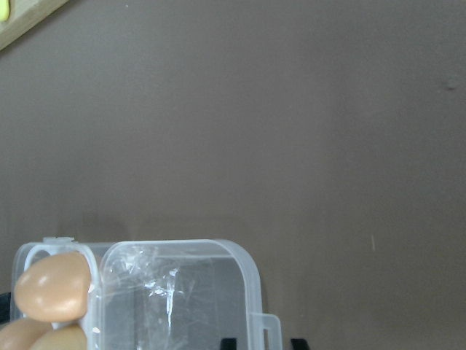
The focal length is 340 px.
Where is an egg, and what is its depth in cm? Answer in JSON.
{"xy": [51, 291], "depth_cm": 20.4}
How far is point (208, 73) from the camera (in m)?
0.219
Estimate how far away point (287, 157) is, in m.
0.183
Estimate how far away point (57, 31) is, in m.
0.331
